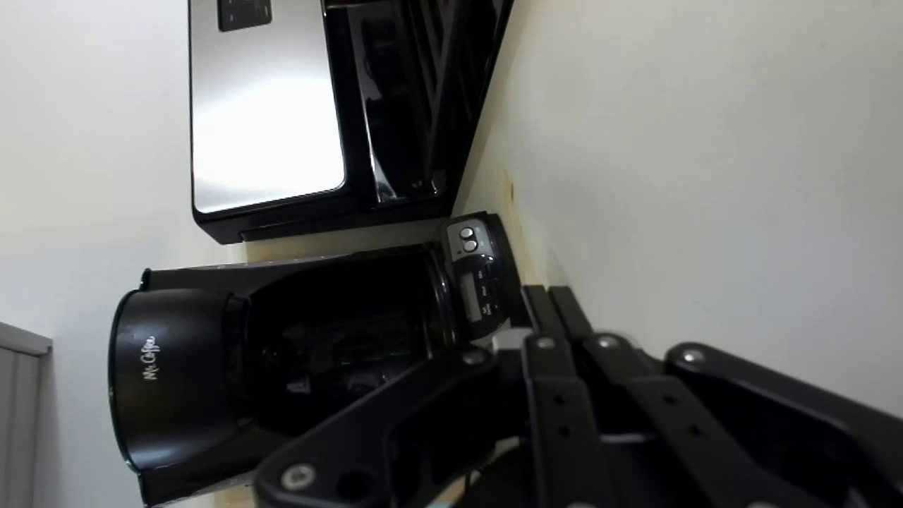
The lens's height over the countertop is 0.12m.
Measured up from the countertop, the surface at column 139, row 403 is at 0.29m.
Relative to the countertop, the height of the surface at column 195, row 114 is 0.28m.
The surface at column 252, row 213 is 0.22m above the countertop.
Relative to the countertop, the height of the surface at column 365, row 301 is 0.12m.
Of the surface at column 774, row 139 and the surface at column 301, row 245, the surface at column 774, row 139 is lower.
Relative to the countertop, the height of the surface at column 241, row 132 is 0.23m.
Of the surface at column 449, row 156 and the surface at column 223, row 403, the surface at column 223, row 403 is higher.
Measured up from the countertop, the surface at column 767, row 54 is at 0.00m.
